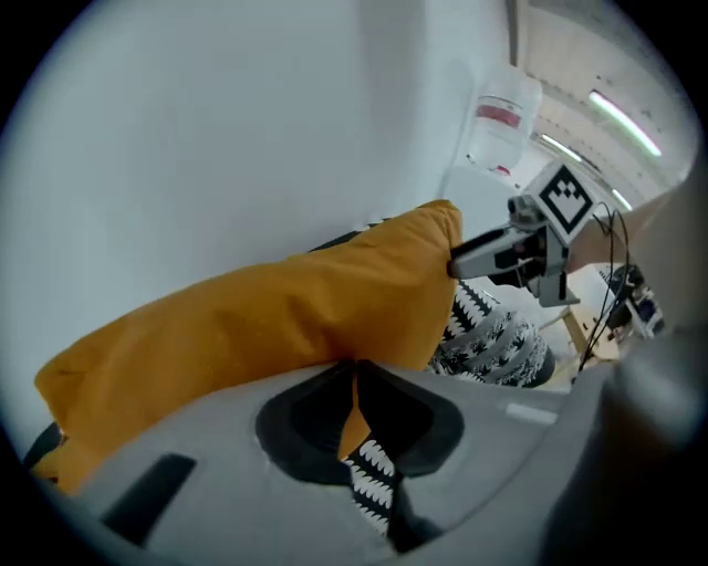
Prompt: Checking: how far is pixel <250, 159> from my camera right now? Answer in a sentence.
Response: The distance from the camera to pixel <250, 159> is 13.7 cm.

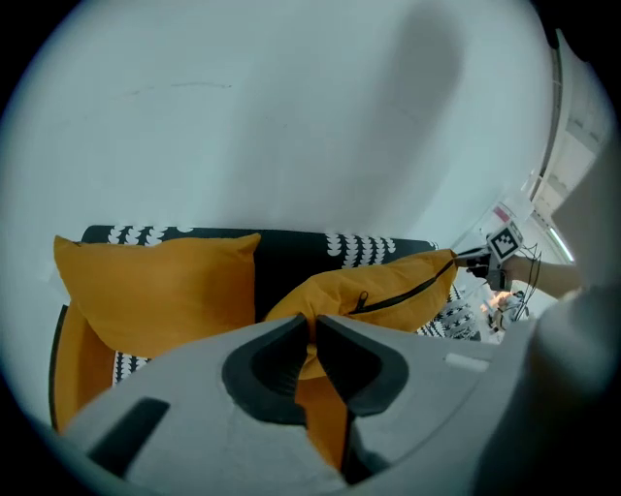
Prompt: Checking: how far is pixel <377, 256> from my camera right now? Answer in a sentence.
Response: The distance from the camera to pixel <377, 256> is 50.2 cm.

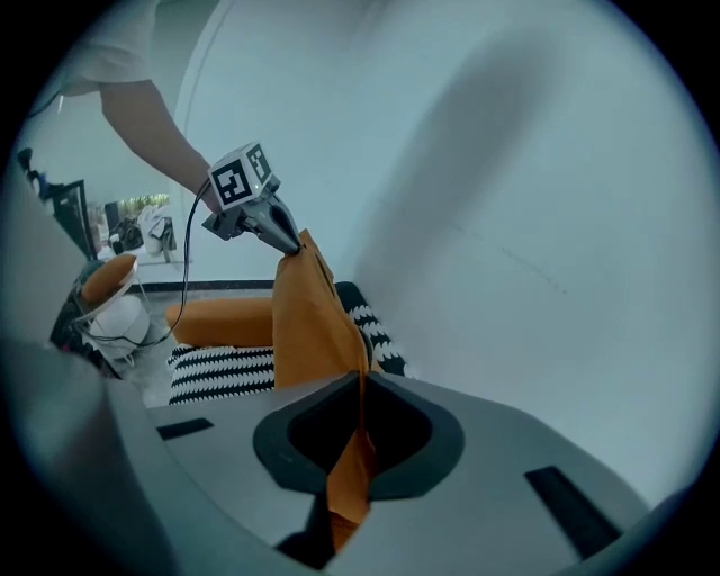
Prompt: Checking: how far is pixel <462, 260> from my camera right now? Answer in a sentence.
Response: The distance from the camera to pixel <462, 260> is 24.8 cm.

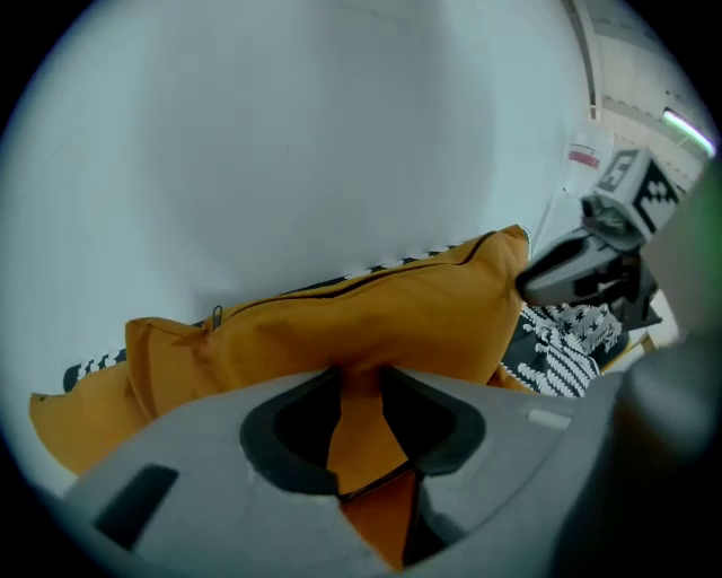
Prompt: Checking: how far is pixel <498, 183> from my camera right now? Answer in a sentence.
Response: The distance from the camera to pixel <498, 183> is 32.6 cm.

